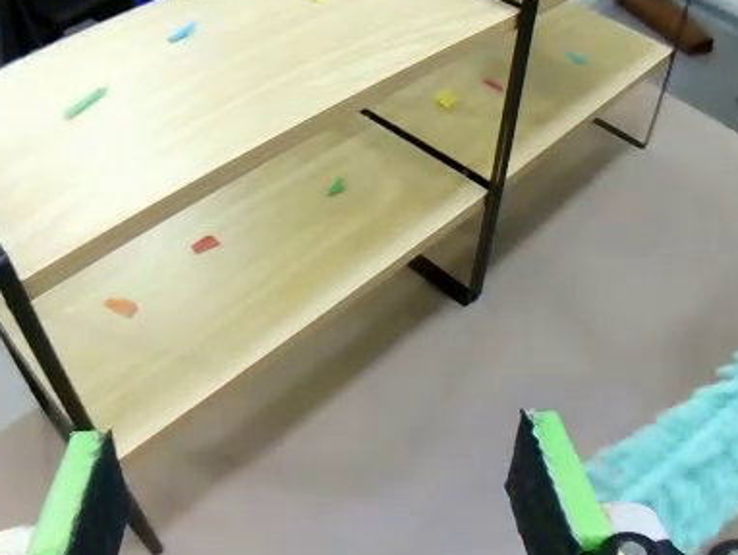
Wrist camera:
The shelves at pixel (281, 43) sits 44.1 centimeters from the camera.
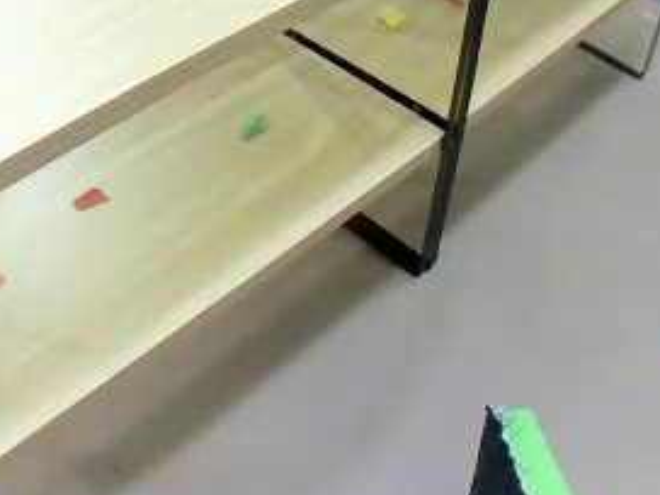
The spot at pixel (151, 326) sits 50.1 centimeters from the camera.
